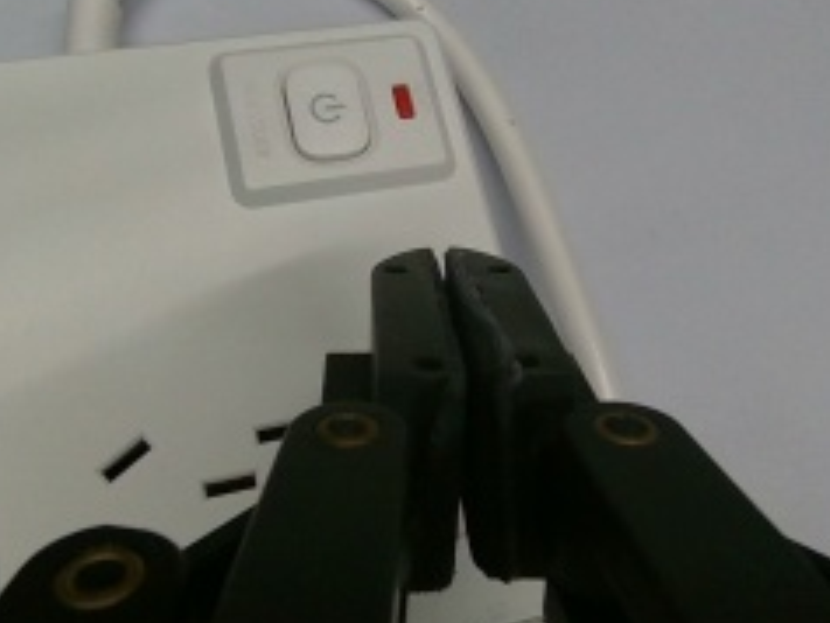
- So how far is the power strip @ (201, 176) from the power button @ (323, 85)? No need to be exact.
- Somewhere around 3 cm.
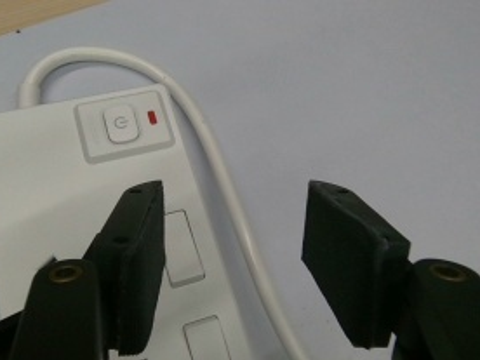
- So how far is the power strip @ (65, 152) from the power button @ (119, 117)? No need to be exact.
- Somewhere around 3 cm.
